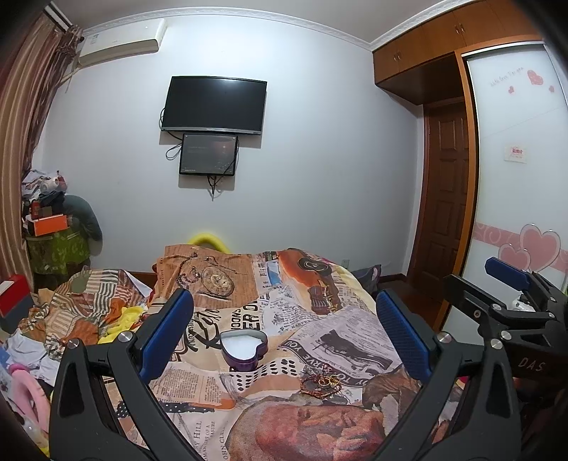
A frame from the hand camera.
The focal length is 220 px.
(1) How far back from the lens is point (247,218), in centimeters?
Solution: ~163.1 centimeters
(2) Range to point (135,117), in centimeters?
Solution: ~120.1 centimeters
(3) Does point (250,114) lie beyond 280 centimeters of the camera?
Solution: nope
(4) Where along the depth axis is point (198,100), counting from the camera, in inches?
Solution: ~49.8 inches
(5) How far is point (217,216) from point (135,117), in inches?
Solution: ~41.1 inches
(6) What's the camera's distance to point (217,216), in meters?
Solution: ~1.561 meters
